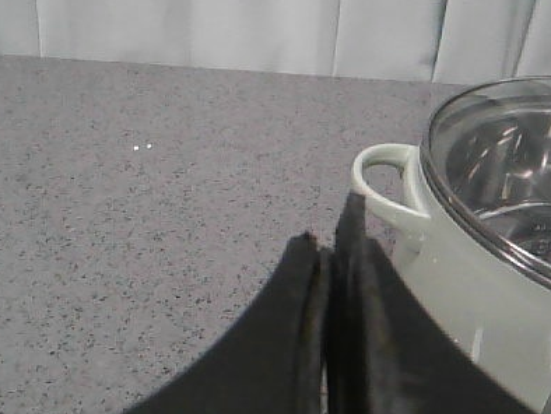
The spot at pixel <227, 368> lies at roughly 80 millimetres from the camera.
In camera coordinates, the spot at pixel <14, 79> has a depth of 726 millimetres.
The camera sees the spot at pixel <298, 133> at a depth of 659 millimetres.
